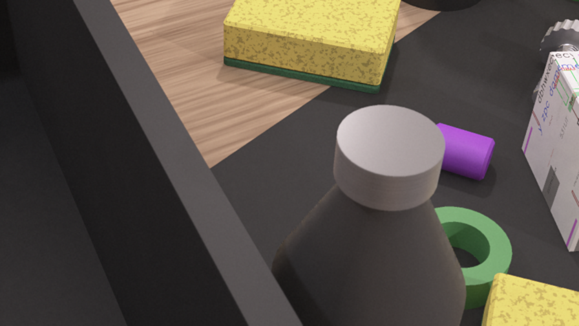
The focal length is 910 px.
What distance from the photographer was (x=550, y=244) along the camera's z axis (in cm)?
49.2

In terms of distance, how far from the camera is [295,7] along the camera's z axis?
1.939ft

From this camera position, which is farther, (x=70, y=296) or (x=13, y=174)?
(x=13, y=174)

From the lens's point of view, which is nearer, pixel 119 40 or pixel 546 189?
pixel 119 40

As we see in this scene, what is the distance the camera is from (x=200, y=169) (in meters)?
0.275

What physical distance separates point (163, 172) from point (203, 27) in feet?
1.206

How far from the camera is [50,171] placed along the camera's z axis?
1.681ft

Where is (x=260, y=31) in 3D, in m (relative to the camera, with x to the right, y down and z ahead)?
(-0.019, -0.083, 0.572)

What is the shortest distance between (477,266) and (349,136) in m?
0.224

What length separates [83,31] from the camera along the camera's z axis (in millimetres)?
337

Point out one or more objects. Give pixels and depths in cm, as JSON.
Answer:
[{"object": "sponge", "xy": [313, 40], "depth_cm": 56.7}, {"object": "plug", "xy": [466, 152], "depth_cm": 51.6}]

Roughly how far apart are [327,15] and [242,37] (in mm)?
57

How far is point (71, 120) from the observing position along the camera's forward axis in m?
0.427

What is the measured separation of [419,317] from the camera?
0.267m

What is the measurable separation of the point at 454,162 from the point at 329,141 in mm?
77

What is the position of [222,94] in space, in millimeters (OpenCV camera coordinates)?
(-43, -44, 576)

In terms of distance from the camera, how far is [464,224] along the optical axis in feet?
1.559

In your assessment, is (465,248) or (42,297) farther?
(465,248)
